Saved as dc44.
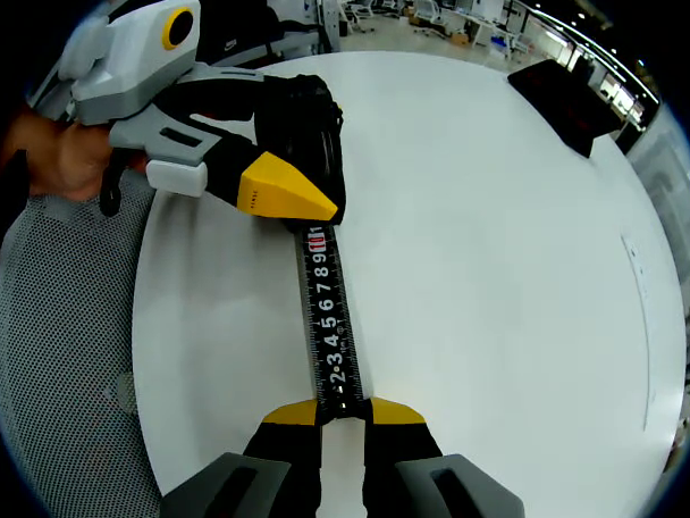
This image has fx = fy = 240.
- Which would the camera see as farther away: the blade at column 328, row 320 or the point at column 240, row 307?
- the point at column 240, row 307
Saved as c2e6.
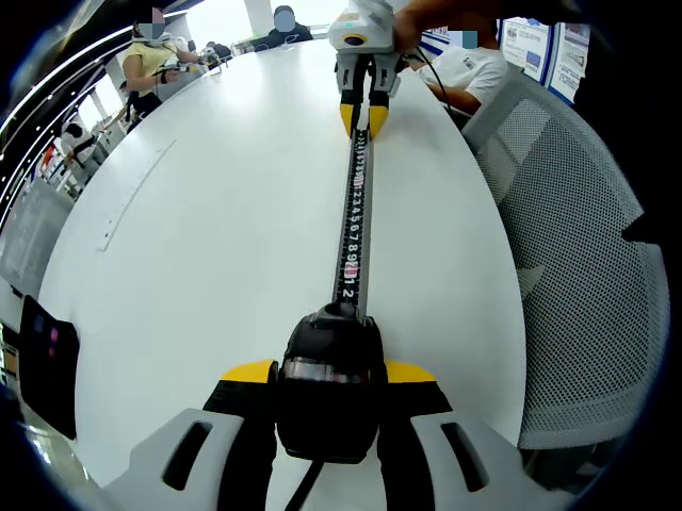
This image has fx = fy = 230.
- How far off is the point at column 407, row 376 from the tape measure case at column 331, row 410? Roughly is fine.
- 4 cm
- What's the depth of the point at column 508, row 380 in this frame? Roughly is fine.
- 13 cm
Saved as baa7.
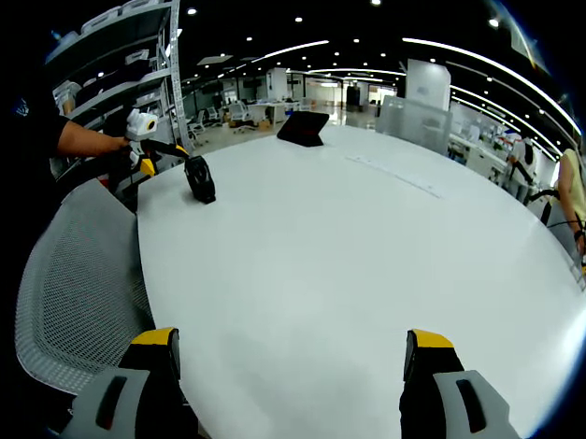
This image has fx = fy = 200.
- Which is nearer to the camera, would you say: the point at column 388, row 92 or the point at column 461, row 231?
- the point at column 461, row 231
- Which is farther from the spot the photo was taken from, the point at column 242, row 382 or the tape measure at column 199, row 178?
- the tape measure at column 199, row 178
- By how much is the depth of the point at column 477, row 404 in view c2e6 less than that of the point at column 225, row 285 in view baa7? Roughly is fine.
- 9 cm
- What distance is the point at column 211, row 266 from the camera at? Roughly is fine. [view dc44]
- 15 cm
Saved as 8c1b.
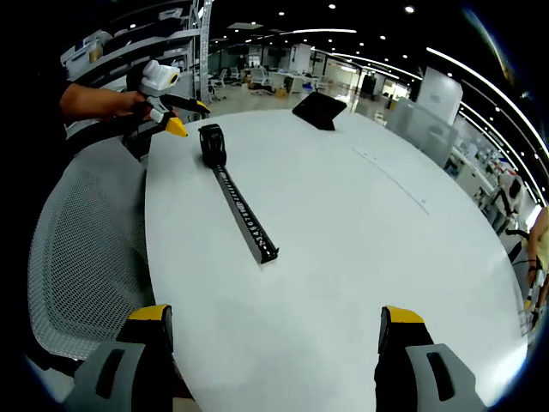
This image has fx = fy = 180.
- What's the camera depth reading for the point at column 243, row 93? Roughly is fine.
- 374 cm
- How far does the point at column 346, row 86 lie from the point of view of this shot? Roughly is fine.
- 418 cm
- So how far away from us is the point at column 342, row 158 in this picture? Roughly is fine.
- 46 cm
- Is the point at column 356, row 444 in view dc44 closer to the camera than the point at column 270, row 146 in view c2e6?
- yes
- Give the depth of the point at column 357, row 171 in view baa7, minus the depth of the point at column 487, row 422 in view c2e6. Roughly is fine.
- 37 cm
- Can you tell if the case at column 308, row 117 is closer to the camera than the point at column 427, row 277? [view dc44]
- yes
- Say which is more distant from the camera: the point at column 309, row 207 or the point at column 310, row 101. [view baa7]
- the point at column 310, row 101
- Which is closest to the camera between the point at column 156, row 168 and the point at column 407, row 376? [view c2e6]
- the point at column 407, row 376
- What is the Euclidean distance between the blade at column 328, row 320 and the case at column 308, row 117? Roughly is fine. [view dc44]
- 10 cm
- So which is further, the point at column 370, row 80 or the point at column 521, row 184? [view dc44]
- the point at column 370, row 80
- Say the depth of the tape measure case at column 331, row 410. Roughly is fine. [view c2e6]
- 7 cm
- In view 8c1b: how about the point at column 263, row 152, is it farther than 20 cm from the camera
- yes
